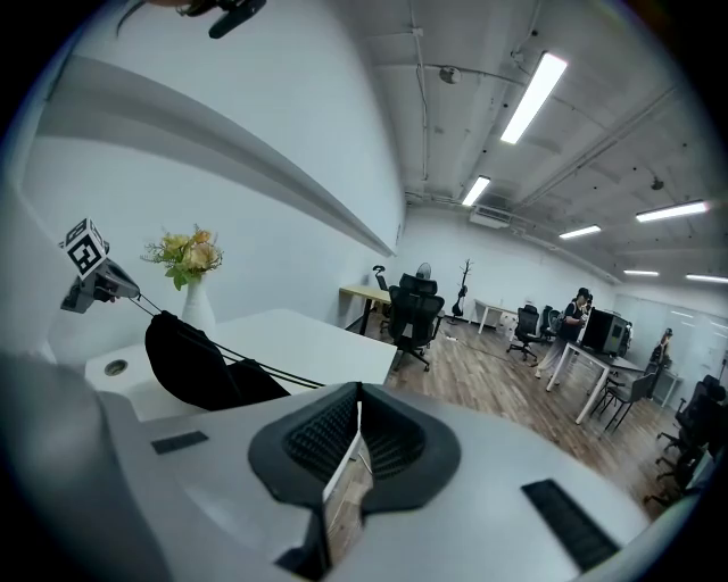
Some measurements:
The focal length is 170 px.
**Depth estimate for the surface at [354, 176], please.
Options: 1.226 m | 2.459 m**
1.226 m

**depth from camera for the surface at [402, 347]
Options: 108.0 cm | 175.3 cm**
175.3 cm

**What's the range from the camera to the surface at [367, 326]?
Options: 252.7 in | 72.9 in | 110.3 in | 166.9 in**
110.3 in

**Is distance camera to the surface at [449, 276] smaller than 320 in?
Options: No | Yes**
Yes

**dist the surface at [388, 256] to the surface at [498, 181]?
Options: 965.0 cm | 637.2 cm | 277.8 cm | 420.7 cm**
277.8 cm

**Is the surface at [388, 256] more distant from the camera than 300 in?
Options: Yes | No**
No

